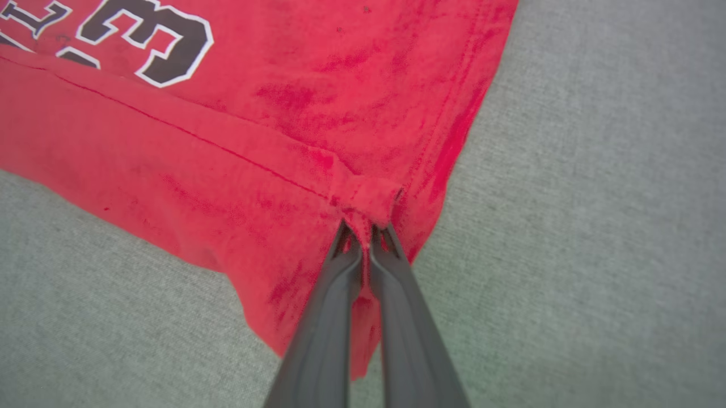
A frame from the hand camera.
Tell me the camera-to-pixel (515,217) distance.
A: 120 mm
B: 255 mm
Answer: A
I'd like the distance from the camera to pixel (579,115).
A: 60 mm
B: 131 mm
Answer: B
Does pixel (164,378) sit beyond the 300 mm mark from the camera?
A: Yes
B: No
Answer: B
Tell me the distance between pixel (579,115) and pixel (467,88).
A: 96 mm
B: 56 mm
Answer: B
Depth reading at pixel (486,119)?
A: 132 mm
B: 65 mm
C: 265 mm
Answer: A
